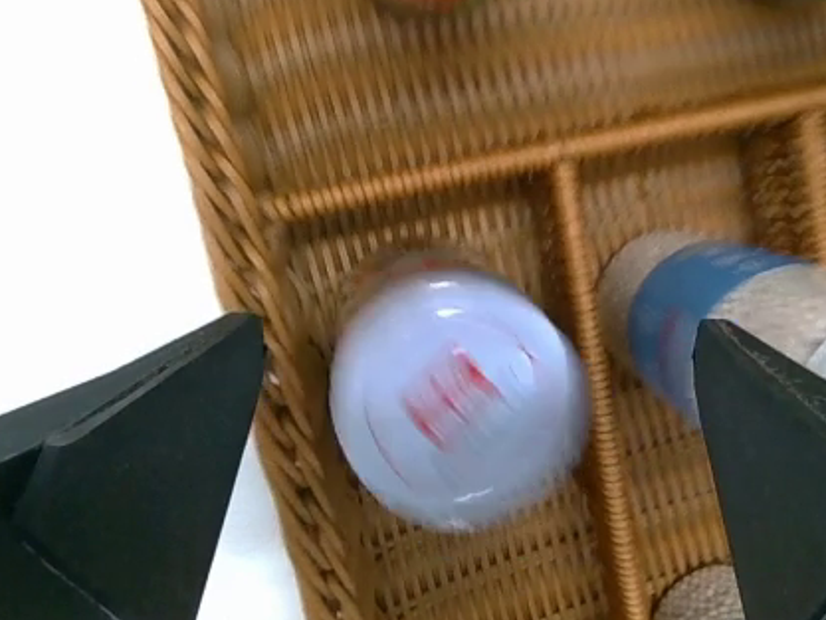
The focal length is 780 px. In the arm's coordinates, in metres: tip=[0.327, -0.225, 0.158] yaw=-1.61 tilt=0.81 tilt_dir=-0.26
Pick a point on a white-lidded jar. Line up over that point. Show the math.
White-lidded jar: pixel (458, 383)
Going straight down, the gripper lands at: (442, 299)
Gap right in the image: about 0.004 m
Gap up in the image: about -0.021 m
Image right, in the arm's axes = (cos(yaw), sin(yaw)) = (cos(-1.61), sin(-1.61)) = (-0.039, -0.999)
Image up, in the arm's axes = (-sin(yaw), cos(yaw)) = (0.999, -0.039)
Move = gap right * image right + gap up * image up = 0.004 * (-0.039, -0.999) + (-0.021) * (0.999, -0.039) = (-0.021, -0.003) m
Target = tip + move = (0.327, -0.225) + (-0.021, -0.003) = (0.306, -0.228) m
Distance to move = sqrt((-0.021)^2 + (-0.003)^2) = 0.021 m
Lined up before the move (within 0.02 m)? 0.021 >= 0.02, so no
